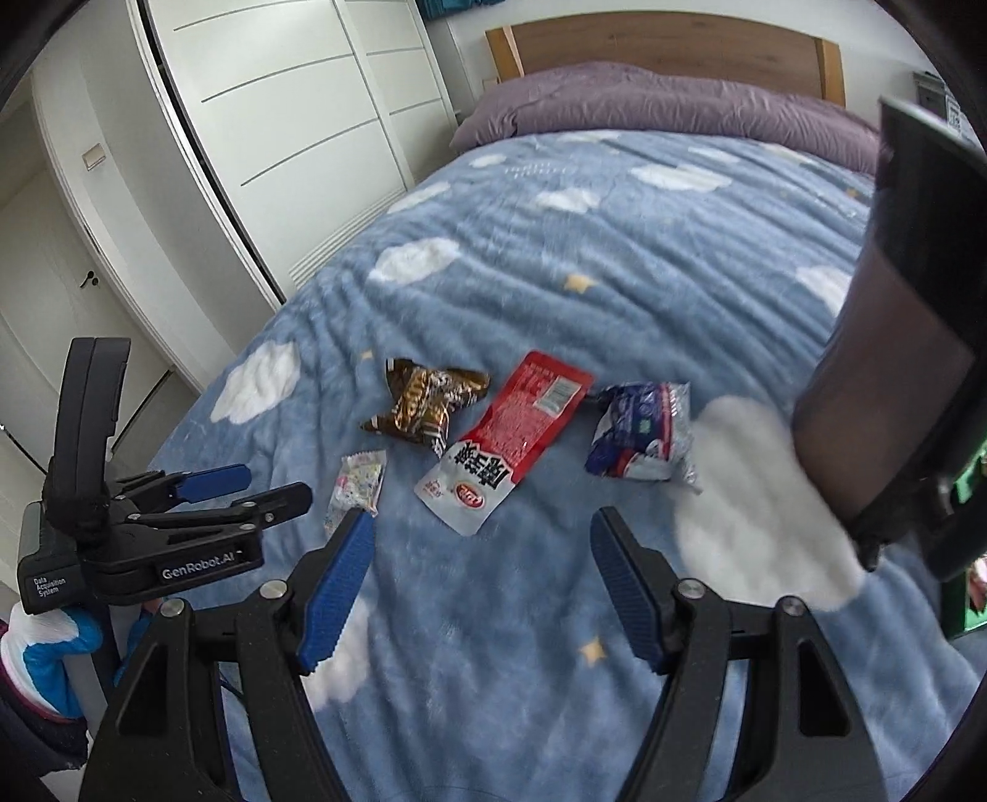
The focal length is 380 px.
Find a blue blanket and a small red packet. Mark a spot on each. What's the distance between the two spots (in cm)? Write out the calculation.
Blue blanket: at (485, 672), depth ≈ 17.6 cm
Small red packet: at (488, 463), depth ≈ 25.5 cm
Offset in the image plane ≈ 11.0 cm
Depth offset = 25.5 − 17.6 = 7.9 cm
Total distance = √(offset in the image plane² + depth offset²) = √(11.0² + 7.9²) = 13.5 cm
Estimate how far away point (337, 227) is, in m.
1.04
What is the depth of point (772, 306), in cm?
26.5
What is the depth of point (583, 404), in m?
0.26
